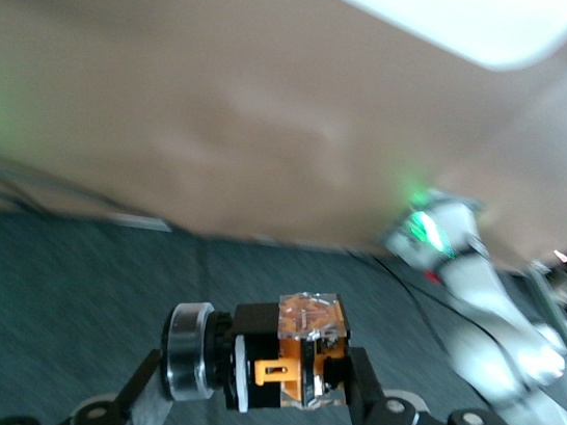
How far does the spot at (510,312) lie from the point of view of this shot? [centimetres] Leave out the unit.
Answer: 82.6
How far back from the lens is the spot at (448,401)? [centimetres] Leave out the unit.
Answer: 99.5
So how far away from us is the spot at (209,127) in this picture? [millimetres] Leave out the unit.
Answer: 653
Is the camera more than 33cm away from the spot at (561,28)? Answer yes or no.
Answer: yes
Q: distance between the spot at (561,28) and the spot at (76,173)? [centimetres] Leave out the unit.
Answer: 71.4
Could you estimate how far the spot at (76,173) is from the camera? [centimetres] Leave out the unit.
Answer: 68.7
